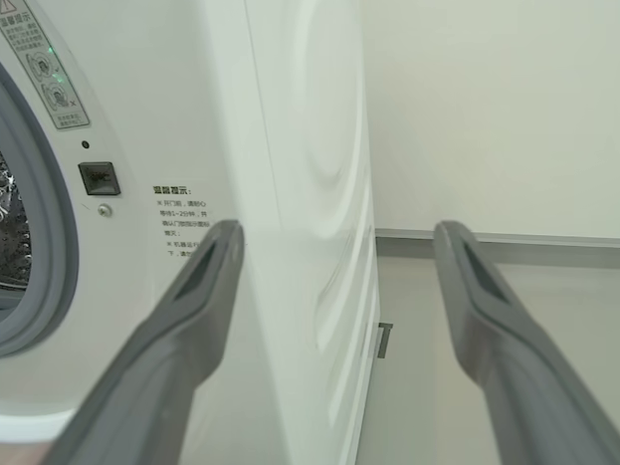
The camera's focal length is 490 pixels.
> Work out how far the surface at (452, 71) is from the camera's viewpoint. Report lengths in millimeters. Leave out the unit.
802
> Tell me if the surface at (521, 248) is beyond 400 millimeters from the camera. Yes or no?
yes
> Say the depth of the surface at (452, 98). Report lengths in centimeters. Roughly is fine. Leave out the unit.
82
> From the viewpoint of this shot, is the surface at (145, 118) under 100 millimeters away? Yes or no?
no
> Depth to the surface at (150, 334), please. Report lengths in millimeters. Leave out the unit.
81
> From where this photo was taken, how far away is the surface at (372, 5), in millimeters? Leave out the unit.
781
